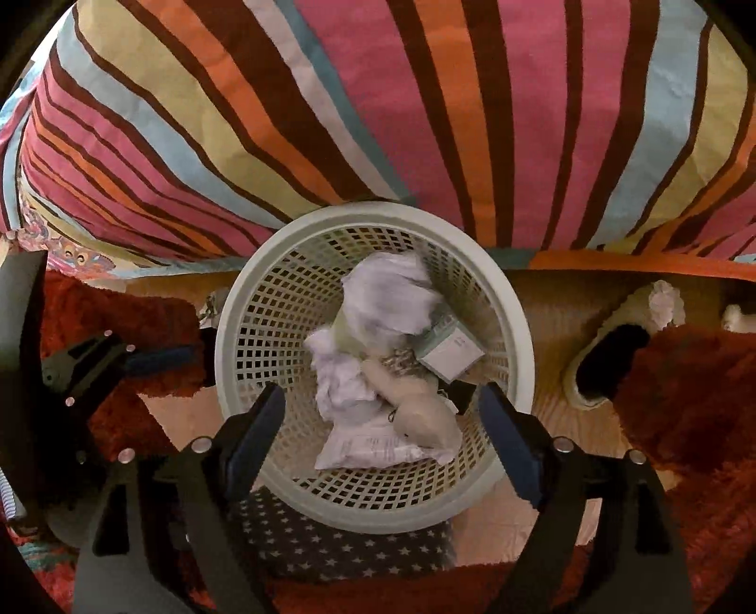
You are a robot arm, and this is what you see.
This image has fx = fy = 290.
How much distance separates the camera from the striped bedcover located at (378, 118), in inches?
roughly 4.4 inches

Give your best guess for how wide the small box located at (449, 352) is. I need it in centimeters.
roughly 4.5 centimeters

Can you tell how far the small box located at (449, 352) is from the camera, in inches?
roughly 8.8 inches

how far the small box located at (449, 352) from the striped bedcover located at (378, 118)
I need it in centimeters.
roughly 17.4 centimeters

